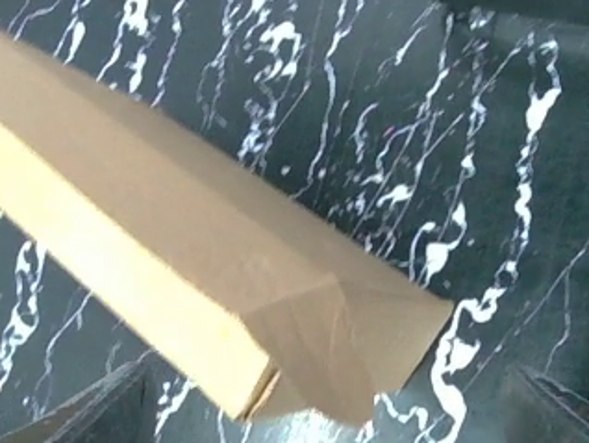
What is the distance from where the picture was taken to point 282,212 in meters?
0.389

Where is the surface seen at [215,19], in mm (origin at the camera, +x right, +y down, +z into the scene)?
(-57, -148, 552)

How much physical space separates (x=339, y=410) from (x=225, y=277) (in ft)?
0.195

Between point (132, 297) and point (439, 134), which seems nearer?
point (132, 297)

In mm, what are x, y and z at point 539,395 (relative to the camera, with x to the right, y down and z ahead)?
(40, 28, 115)

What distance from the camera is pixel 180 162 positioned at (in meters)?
0.329

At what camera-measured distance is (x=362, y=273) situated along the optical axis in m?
0.360

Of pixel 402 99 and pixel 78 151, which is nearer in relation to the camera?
pixel 78 151

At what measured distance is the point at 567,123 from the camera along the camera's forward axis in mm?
432

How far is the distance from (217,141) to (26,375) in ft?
0.735

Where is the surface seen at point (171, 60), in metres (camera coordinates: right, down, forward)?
(-0.091, -0.120, 0.558)

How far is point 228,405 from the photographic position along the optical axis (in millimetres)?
273

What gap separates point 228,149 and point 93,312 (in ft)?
0.505

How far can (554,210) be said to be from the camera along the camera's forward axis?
42.2cm

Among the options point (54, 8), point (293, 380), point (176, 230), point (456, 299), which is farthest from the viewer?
point (54, 8)

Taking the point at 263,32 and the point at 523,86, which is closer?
the point at 523,86

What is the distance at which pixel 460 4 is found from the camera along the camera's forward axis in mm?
456

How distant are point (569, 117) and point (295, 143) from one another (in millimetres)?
178

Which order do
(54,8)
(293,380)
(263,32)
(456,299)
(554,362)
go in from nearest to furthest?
1. (293,380)
2. (554,362)
3. (456,299)
4. (263,32)
5. (54,8)

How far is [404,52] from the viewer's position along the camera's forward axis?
0.486m

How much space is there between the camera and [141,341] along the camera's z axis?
1.671ft

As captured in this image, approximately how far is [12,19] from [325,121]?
0.310m

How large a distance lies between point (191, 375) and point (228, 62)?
30.9 centimetres
